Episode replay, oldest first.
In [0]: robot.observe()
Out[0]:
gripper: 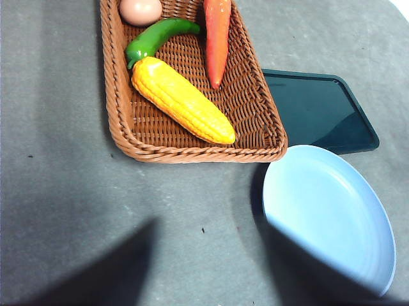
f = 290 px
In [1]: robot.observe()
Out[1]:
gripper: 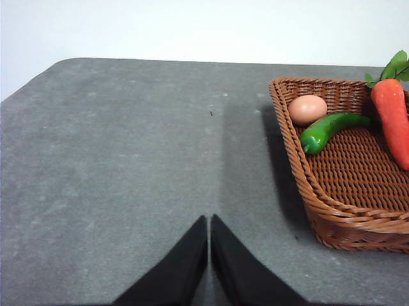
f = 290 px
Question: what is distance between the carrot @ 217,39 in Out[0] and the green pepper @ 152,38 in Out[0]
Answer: 90 mm

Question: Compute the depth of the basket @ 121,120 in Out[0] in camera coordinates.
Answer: 260 mm

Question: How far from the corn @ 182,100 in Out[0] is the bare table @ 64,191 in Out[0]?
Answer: 149 mm

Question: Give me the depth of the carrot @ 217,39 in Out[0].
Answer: 403 mm

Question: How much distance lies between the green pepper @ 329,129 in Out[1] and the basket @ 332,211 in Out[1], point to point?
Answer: 183 mm

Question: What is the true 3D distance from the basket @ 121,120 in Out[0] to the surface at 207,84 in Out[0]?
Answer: 179 mm

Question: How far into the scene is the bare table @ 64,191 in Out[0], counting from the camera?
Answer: 275 mm

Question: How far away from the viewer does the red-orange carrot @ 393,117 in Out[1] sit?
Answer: 368 mm

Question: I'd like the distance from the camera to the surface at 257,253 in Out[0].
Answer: 323 mm

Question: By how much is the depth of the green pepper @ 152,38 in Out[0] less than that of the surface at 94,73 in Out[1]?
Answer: 253 mm

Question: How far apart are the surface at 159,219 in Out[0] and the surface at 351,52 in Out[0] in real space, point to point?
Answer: 615 mm

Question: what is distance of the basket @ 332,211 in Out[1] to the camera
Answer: 208 mm

